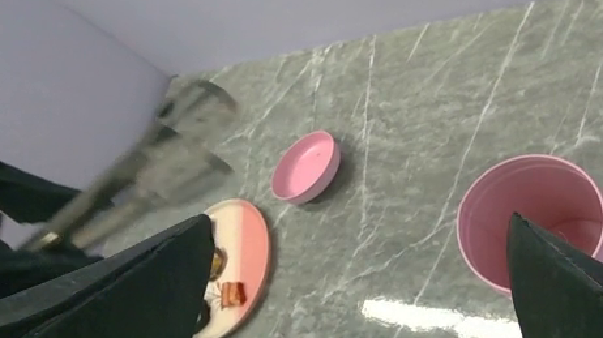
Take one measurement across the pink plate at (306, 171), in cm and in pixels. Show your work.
Actual span ≈ 11.2 cm
Edges: (277, 198), (333, 141)
Span in pixels = sqrt((333 - 277)^2 + (198 - 141)^2) = 80 px
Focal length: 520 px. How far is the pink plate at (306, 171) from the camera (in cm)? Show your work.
Distance = focal length * actual span / span in pixels = 520 * 11.2 / 80 = 72.8 cm
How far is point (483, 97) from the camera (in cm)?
61.8
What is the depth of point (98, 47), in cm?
100.5
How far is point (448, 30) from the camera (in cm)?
69.7
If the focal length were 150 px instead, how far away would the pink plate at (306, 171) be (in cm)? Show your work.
Distance = focal length * actual span / span in pixels = 150 * 11.2 / 80 = 21.0 cm
